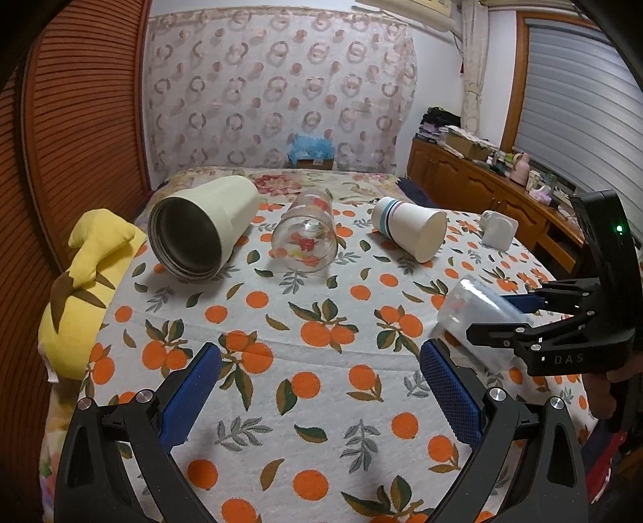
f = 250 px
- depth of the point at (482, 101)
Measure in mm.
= 1455
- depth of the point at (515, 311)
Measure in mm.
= 154
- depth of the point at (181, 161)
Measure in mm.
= 1717
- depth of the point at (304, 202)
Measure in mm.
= 257
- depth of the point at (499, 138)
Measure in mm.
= 1435
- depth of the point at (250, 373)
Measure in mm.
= 165
